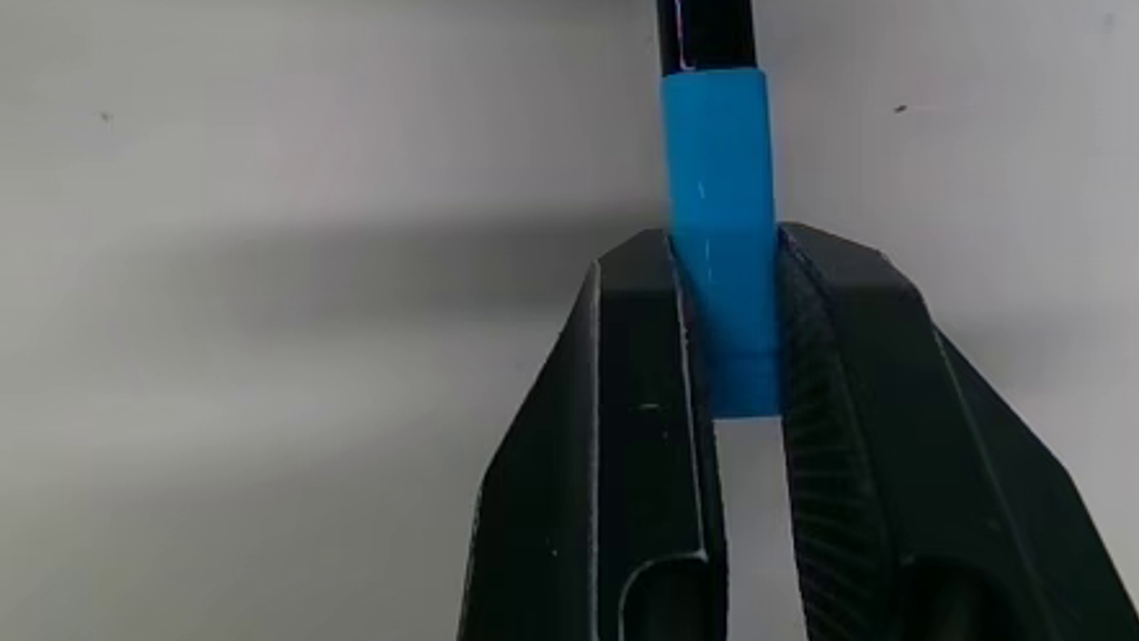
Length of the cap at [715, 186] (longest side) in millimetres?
32 millimetres
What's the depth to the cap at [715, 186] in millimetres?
94 millimetres
